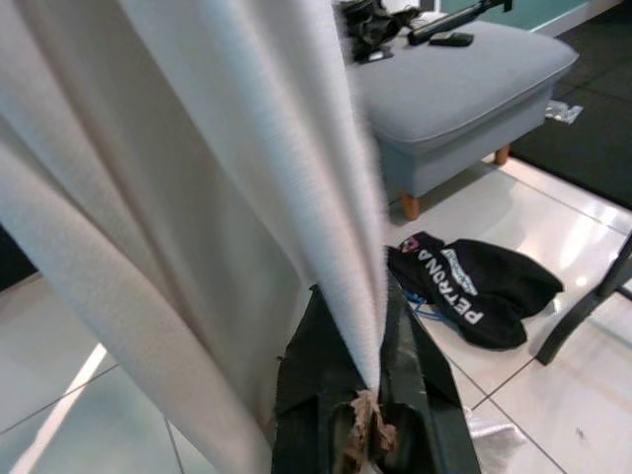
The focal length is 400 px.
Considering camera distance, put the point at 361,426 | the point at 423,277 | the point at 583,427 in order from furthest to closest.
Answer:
the point at 423,277 → the point at 583,427 → the point at 361,426

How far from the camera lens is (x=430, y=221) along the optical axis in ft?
3.44

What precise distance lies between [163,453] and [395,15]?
125.2 centimetres

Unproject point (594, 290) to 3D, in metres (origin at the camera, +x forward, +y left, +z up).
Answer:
(0.704, -0.497, -0.112)

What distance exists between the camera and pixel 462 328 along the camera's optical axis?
817mm

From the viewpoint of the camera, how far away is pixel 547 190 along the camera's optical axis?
1.04 m

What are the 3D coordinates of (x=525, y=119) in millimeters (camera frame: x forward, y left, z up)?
(973, -515, 266)

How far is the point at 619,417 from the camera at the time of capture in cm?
66.7

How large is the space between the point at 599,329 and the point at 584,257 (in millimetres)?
177

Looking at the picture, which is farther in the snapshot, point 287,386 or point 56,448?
point 56,448

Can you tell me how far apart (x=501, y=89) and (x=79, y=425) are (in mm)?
1186

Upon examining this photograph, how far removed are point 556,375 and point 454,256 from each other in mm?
300

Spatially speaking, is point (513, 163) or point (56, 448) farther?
point (513, 163)

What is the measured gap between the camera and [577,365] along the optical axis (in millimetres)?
737

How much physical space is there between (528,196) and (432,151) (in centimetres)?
36.8

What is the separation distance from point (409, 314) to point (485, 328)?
812 mm

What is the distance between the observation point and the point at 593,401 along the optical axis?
0.69 metres

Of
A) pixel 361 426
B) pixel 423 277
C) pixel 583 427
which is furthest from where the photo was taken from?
pixel 423 277

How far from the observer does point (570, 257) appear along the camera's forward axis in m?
0.89

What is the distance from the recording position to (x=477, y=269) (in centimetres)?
87.0

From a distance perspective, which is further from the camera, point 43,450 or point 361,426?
point 43,450

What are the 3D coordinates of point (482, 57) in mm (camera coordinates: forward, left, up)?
(928, -389, 399)

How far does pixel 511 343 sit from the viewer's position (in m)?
0.78
